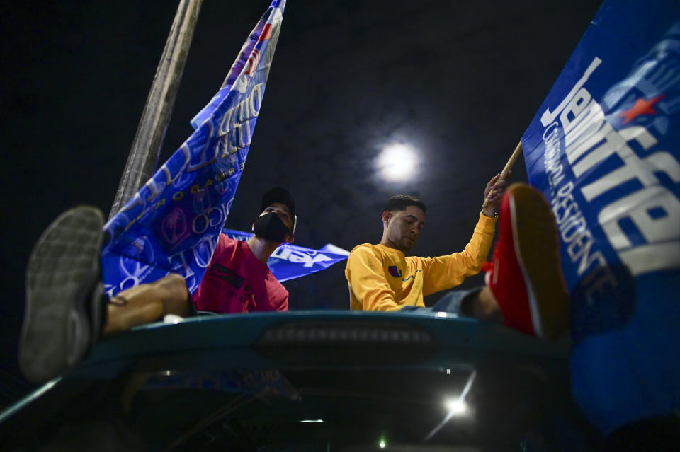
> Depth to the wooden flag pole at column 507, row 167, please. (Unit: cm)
Maybe 220.0 centimetres.
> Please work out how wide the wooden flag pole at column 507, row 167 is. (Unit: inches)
Roughly 1.0 inches.
